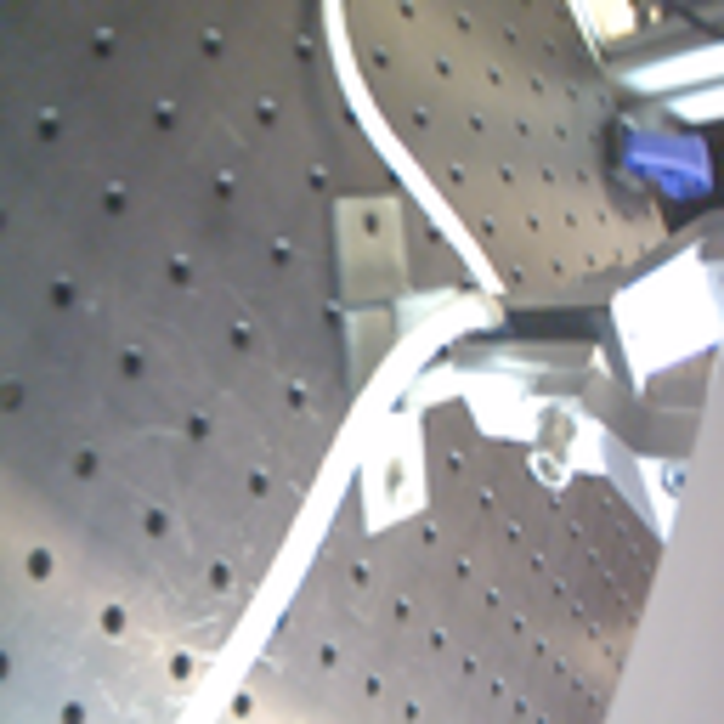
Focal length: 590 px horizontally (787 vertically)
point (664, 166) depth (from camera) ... 12.3 in
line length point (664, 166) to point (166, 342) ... 11.4 in
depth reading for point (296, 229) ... 7.5 in
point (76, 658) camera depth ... 5.7 in
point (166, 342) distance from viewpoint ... 6.4 in
